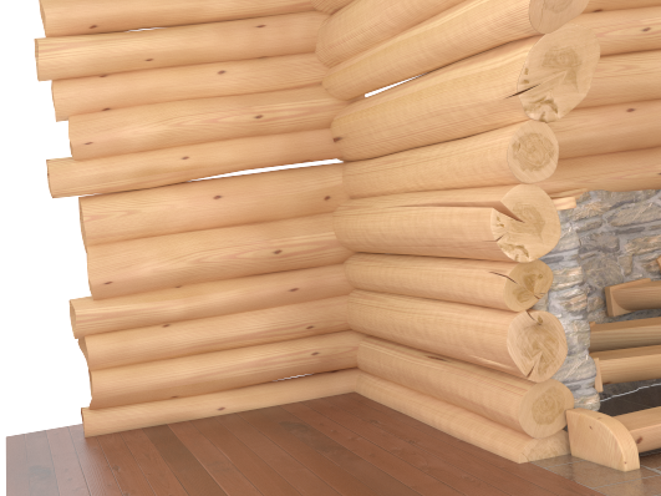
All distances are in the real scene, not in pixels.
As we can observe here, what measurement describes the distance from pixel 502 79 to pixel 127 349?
413cm

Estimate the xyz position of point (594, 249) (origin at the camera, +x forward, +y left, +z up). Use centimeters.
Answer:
(813, -187, -1)

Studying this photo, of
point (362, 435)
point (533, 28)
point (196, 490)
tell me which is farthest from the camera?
point (362, 435)

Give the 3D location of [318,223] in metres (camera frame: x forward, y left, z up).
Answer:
(9.47, 0.11, 0.21)

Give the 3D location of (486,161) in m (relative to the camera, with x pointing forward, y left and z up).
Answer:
(6.75, -0.93, 0.52)

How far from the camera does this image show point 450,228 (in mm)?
7065

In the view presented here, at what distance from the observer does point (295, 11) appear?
9399 millimetres

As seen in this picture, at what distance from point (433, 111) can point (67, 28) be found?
3.29m

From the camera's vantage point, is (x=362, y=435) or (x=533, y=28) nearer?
(x=533, y=28)

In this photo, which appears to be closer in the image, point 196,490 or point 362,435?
point 196,490

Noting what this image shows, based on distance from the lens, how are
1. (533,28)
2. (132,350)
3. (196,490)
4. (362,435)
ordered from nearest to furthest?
(533,28)
(196,490)
(362,435)
(132,350)

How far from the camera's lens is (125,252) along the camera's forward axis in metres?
9.00

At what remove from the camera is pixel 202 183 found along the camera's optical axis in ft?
30.6

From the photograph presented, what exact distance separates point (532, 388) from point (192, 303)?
3431mm

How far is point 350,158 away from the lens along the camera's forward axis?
9.58m

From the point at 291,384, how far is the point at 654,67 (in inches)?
151

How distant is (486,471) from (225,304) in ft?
10.9

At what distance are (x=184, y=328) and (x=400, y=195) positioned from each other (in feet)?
7.28

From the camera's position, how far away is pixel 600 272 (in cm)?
815

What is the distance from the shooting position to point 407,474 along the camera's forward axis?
671 centimetres

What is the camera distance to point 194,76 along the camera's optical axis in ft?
30.0

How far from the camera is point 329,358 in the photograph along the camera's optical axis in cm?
950

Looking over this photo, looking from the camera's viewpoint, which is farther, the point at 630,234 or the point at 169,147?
the point at 169,147
